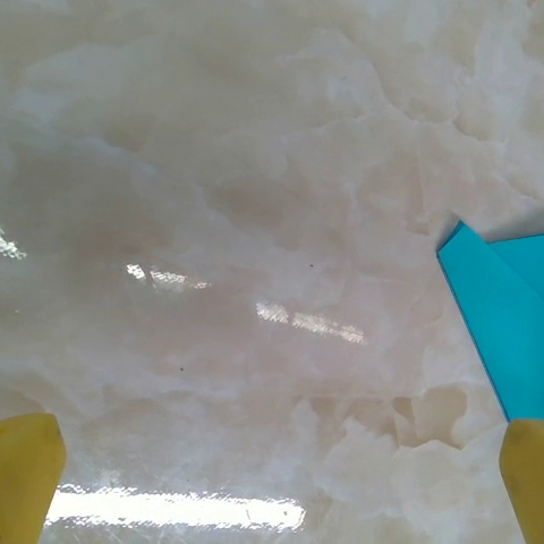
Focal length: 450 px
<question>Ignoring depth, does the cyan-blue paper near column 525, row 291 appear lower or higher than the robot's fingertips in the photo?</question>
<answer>In the photo, the cyan-blue paper near column 525, row 291 appears higher than the robot's fingertips.</answer>
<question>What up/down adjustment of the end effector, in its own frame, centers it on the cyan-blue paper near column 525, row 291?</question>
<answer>Go 0.9 in down.</answer>
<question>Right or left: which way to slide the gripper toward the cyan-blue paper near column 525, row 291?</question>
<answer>Should be right.</answer>
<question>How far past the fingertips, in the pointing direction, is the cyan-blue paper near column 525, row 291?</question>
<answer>Something like 4.2 in.</answer>
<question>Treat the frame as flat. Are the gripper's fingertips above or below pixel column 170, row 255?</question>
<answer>The gripper's fingertips appear below pixel column 170, row 255 in the frame.</answer>
